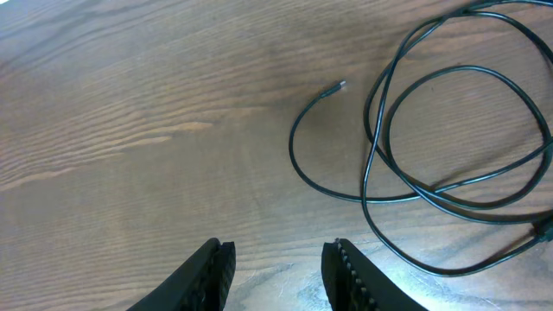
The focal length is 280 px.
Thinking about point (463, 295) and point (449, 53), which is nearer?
point (463, 295)

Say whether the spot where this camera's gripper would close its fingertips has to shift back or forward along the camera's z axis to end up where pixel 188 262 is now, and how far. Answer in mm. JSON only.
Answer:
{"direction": "back", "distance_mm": 22}

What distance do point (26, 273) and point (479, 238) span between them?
22.17 inches

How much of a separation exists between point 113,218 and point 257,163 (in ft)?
0.689

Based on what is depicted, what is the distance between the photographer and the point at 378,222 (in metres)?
0.291

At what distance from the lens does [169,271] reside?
13.24 inches

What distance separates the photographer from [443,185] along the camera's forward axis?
0.924 feet

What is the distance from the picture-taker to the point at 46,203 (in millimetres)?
401

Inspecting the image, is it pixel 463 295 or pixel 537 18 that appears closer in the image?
pixel 463 295

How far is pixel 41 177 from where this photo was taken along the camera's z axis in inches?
16.23

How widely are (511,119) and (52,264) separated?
581 millimetres

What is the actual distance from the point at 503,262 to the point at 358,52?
259 millimetres

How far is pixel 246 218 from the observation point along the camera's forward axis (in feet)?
1.066

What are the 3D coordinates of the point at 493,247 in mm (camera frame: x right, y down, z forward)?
(203, 87, 262)

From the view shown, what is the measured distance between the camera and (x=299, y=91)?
0.338 meters

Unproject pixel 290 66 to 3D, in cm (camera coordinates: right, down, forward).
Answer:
(1.5, -11.0, 34.6)

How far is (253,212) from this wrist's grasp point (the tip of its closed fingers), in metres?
0.233

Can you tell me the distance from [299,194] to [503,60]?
25.6 cm

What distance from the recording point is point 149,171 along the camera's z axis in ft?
1.209

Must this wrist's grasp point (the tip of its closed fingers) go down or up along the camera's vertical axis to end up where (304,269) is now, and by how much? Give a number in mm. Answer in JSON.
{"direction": "down", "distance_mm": 87}

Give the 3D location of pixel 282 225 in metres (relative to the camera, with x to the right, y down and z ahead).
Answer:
(0.004, 0.077, 0.314)

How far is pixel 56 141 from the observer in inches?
16.44

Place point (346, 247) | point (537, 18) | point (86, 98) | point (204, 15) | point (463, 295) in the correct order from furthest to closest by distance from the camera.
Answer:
point (86, 98)
point (204, 15)
point (537, 18)
point (463, 295)
point (346, 247)

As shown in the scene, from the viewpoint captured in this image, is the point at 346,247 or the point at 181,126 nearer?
the point at 346,247

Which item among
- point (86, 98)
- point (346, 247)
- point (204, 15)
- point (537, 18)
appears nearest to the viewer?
point (346, 247)

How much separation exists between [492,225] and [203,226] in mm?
304

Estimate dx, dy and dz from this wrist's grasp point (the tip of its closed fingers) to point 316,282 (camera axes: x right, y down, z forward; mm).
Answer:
(41, 100, 199)
